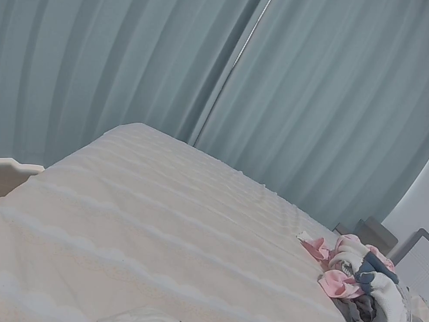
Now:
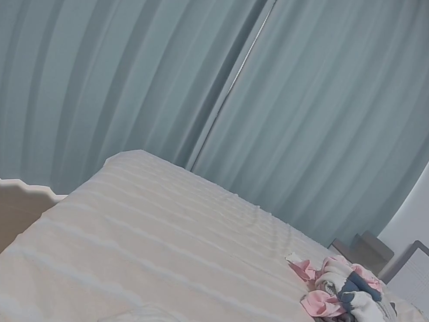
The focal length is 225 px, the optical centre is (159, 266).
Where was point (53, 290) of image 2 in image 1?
[36, 255]
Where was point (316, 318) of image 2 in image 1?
[334, 299]
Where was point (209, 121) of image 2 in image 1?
[213, 95]
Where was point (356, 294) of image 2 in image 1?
[376, 275]
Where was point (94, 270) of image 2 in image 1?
[89, 234]
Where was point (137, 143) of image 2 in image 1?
[137, 117]
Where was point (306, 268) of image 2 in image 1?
[320, 247]
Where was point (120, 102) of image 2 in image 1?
[119, 75]
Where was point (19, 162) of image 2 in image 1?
[12, 140]
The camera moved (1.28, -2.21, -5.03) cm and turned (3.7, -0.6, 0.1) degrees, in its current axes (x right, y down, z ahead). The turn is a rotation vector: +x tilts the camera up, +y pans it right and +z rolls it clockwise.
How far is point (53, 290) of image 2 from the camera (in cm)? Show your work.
Same point in image 1: (36, 255)
Lens distortion: too large to triangulate
Depth by eye ≈ 22.1 cm
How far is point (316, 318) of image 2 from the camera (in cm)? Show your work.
Same point in image 1: (334, 299)
Lens distortion: too large to triangulate
Depth by eye ≈ 39.9 cm
